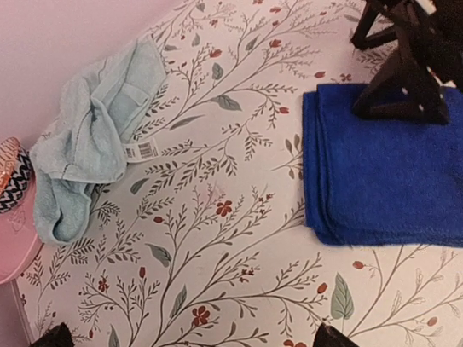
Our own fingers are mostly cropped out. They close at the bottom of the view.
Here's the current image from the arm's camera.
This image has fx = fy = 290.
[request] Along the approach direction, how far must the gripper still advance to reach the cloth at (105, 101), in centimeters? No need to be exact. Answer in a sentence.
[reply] To be level with the cloth at (105, 101), the gripper must still advance 29 centimeters.
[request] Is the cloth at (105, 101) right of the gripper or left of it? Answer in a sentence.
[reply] From the hand's current position, the cloth at (105, 101) is to the left.
